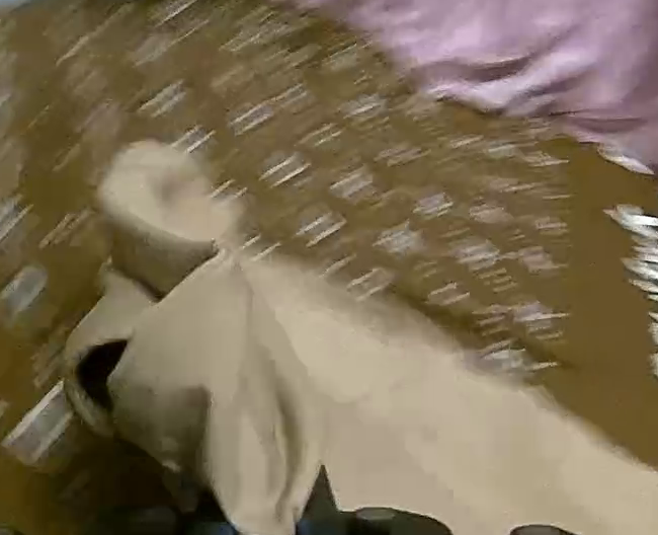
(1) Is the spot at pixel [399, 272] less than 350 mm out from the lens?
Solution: No
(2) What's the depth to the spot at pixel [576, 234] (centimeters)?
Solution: About 73 cm
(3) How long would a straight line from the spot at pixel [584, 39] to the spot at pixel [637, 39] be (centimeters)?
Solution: About 16 cm
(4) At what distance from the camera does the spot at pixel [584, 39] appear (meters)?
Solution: About 1.08 m
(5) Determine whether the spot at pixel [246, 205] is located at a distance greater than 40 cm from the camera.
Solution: Yes
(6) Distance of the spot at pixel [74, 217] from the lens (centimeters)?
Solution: About 38 cm
